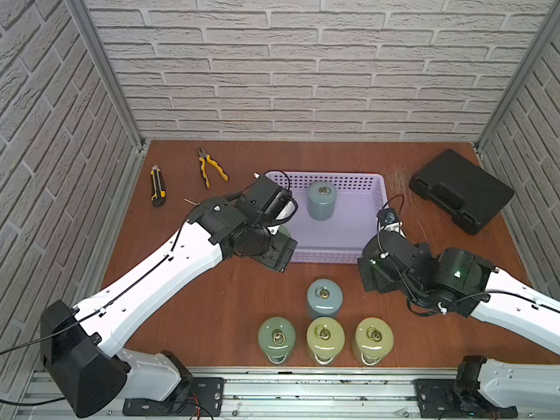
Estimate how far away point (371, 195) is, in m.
1.077
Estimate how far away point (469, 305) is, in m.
0.472
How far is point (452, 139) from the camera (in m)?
1.254
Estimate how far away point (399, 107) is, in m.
1.162
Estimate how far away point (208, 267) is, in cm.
49.5
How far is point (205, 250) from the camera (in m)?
0.479
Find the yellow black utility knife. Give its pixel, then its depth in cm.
(158, 187), 108.9 cm
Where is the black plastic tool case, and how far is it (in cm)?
(467, 196), 102.3 cm
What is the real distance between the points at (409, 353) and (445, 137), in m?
0.749
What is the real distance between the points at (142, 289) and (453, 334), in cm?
73.1
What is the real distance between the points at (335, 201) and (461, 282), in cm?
54.6
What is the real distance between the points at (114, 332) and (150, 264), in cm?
8.6
